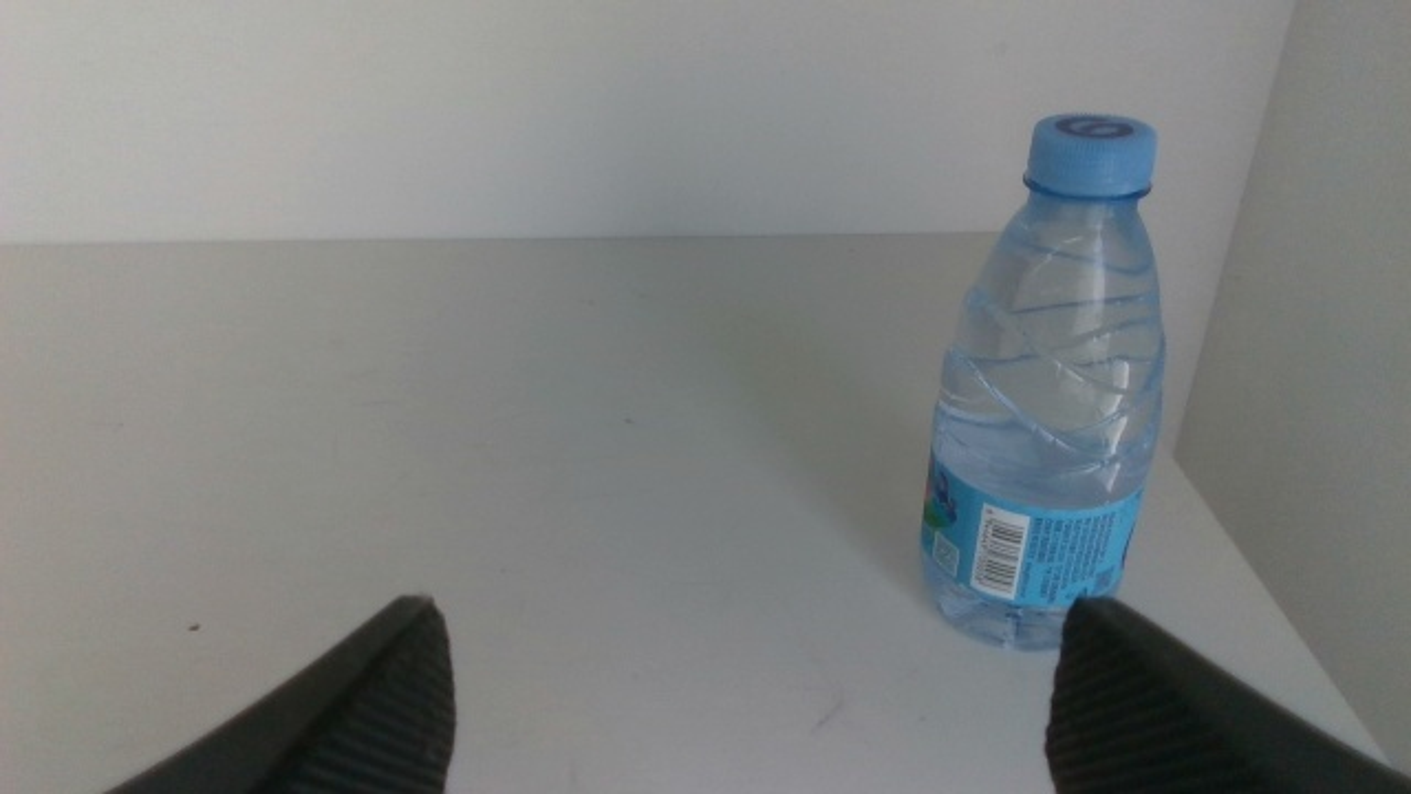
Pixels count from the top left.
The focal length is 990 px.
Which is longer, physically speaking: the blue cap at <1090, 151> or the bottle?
the bottle
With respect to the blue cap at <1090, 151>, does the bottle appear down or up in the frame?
down
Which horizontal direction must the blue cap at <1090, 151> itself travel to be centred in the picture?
left
